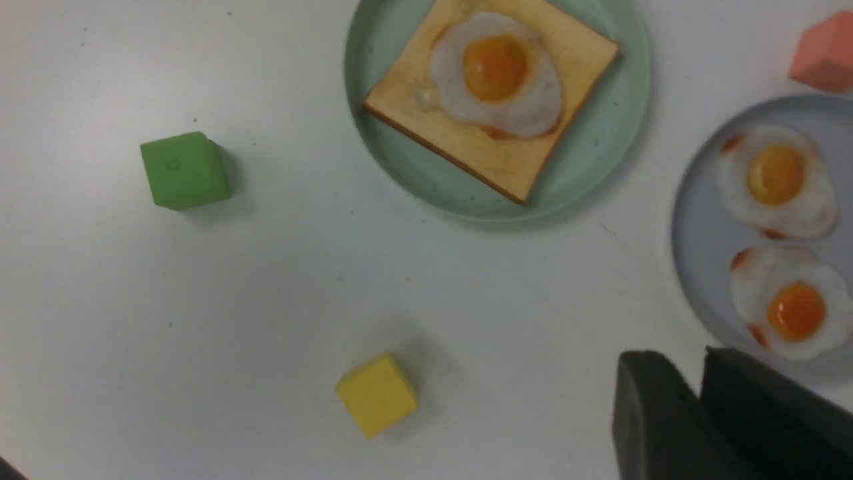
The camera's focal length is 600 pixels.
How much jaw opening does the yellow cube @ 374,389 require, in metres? Around 0.038m.
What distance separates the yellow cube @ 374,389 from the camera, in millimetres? Around 359mm.
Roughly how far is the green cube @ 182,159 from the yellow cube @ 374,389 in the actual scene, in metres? Around 0.175m.
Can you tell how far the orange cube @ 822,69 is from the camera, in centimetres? Around 40.4cm.
